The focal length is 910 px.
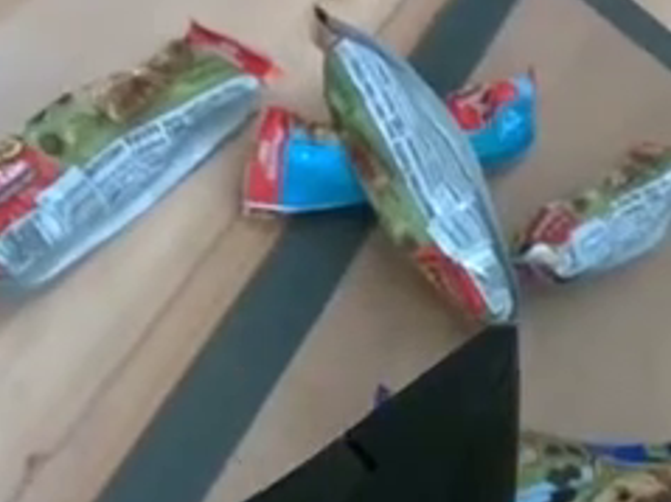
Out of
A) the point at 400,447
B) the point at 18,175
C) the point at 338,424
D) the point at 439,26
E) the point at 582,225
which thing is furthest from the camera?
the point at 439,26

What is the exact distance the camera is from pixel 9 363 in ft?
0.948

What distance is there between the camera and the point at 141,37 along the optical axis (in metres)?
0.344

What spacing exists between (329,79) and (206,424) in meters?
0.118

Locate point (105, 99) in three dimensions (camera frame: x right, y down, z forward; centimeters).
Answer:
(-6.9, -4.8, 30.8)

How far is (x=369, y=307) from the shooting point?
1.088 ft

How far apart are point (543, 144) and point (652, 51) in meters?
0.103

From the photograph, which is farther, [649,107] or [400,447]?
[649,107]

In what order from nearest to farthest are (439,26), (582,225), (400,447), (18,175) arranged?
1. (400,447)
2. (18,175)
3. (582,225)
4. (439,26)

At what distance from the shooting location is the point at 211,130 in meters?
0.327

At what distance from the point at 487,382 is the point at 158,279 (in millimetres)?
235

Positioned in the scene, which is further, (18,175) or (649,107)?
(649,107)

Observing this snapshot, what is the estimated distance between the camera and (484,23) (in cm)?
40.4

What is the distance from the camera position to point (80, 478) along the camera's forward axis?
0.282 meters

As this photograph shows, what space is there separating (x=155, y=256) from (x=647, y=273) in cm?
20.1

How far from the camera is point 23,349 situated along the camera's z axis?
0.956 ft

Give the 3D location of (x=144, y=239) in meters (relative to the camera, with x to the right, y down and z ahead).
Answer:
(-0.058, -0.004, 0.316)

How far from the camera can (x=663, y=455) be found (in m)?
0.318

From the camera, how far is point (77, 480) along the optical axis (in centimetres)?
28.2

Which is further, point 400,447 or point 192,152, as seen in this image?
point 192,152

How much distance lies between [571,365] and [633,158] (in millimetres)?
109

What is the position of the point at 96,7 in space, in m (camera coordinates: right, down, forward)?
(-0.080, -0.086, 0.343)

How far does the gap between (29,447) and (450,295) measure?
13.3 cm
